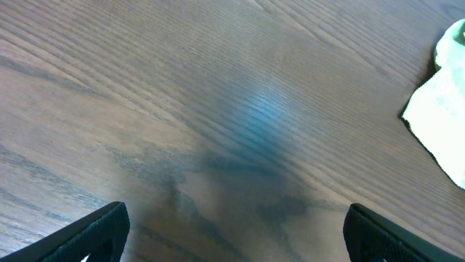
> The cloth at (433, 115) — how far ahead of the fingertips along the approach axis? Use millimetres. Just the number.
199
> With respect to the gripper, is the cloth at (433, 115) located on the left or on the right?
right
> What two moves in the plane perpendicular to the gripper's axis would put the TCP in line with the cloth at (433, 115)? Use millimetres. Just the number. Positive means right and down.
[247, 37]
